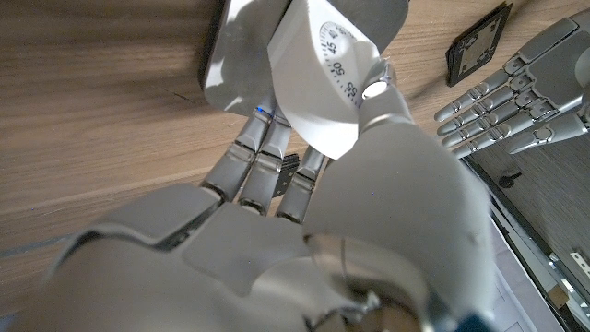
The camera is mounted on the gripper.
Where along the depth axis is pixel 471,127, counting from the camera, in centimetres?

Approx. 29.6 cm.

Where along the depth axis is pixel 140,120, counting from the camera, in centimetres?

Approx. 19.9 cm.

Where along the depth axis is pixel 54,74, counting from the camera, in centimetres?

Approx. 14.8 cm.

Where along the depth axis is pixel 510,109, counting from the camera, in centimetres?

Approx. 27.2 cm.

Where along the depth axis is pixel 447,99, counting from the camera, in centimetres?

Approx. 38.5 cm.

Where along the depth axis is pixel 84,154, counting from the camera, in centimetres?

Approx. 20.7 cm.

